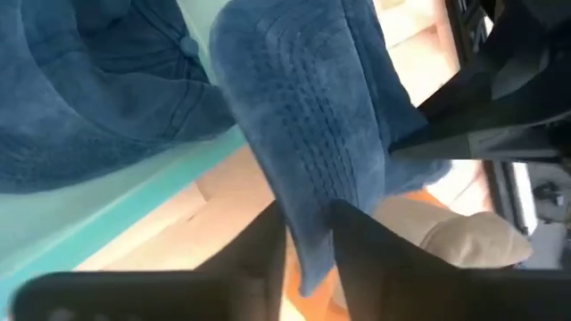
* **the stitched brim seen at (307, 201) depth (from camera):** 9.6 cm
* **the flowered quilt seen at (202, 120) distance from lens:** not visible
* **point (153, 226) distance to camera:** 23.9 cm
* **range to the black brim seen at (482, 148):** not in the image
